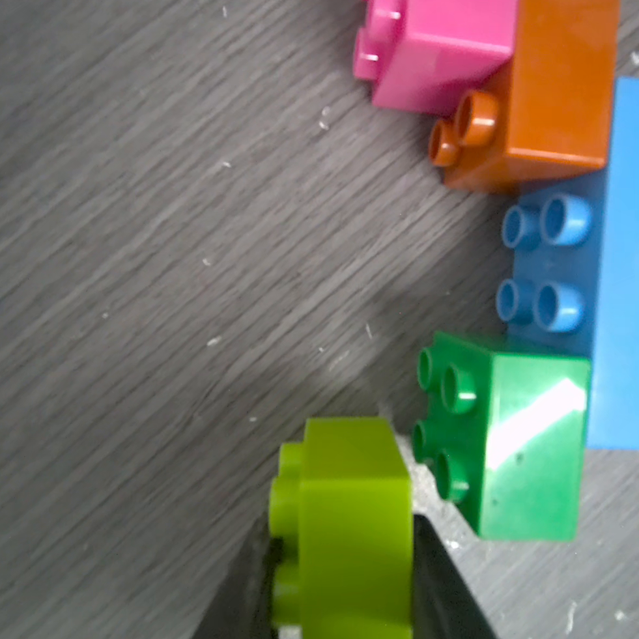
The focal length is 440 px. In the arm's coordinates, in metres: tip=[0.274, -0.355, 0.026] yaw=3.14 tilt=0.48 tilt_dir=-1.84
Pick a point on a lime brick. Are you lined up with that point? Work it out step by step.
Lime brick: pixel (345, 549)
Spot straight below the gripper: (334, 542)
Gap right in the picture: about -0.001 m
Gap up in the picture: about 0.010 m
Picture right, in the arm's axes = (cos(yaw), sin(yaw)) = (cos(3.14), sin(3.14)) = (-1.000, 0.002)
Picture up, in the arm's axes = (-sin(yaw), cos(yaw)) = (-0.002, -1.000)
Move = gap right * picture right + gap up * picture up = -0.001 * (-1.000, 0.002) + 0.010 * (-0.002, -1.000) = (0.001, -0.010) m
Target = tip + move = (0.274, -0.355) + (0.001, -0.010) = (0.275, -0.365) m
Length of the move = sqrt(0.001^2 + (-0.010)^2) = 0.010 m
Lined up (within 0.02 m)? 0.010 < 0.02, so yes
